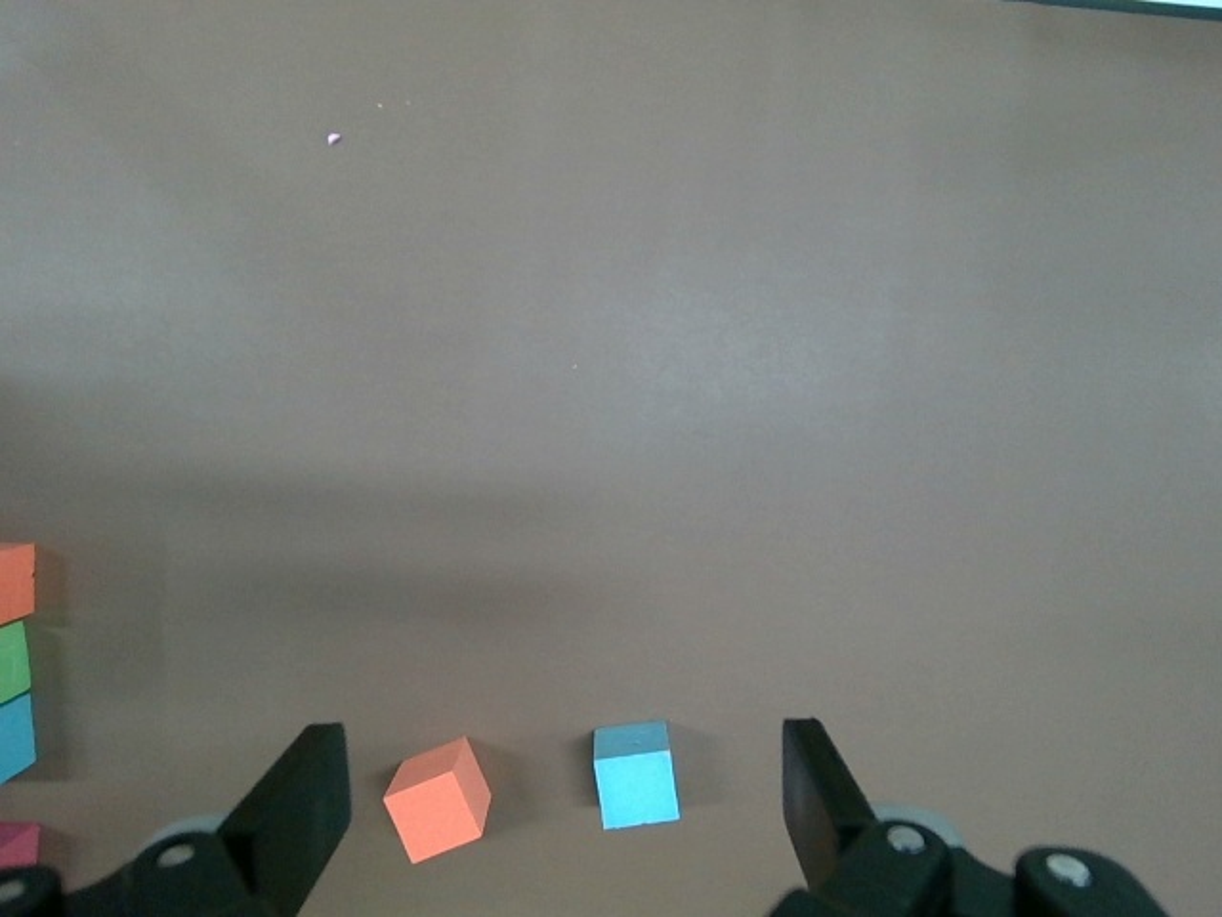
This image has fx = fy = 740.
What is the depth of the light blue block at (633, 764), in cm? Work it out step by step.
True span ≈ 7.8 cm
Edges: (627, 724), (642, 824)
Span in pixels = √((642 - 627)² + (824 - 724)²) = 101 px
Depth = focal length × true span / span in pixels = 740 × 7.8 / 101 = 57.1 cm
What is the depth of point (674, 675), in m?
0.631
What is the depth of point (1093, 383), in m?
0.619
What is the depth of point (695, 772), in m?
0.638
